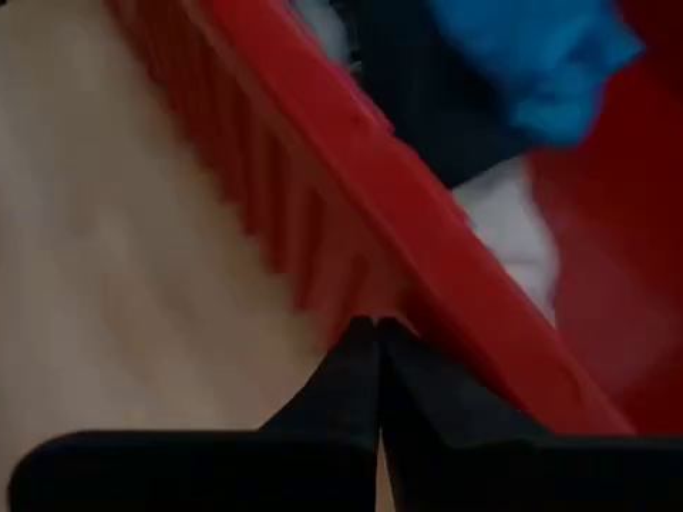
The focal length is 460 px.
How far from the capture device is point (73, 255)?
0.33 metres

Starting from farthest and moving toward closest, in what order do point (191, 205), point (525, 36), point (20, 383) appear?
point (191, 205), point (20, 383), point (525, 36)

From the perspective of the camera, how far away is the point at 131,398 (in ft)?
0.96

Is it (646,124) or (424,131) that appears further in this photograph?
(646,124)

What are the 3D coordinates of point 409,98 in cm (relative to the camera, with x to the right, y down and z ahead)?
(3.6, -8.5, 25.1)

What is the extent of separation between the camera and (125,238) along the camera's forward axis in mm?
341

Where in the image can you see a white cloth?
[507, 233]

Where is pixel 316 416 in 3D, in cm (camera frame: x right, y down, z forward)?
(-0.3, 2.2, 6.2)

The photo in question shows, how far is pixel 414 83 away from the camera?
250mm

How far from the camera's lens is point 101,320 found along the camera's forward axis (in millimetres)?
311

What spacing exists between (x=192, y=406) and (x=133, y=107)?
26.2 cm

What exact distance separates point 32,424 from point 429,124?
29.6cm

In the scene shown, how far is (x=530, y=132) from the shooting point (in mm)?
248

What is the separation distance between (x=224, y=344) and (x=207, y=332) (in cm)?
1.5

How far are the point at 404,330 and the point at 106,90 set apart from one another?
1.341 feet

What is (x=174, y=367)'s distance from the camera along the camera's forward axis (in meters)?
0.30

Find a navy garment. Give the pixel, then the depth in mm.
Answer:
(420, 98), 251 mm

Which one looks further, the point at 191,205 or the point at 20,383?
the point at 191,205

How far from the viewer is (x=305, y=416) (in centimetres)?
6.2
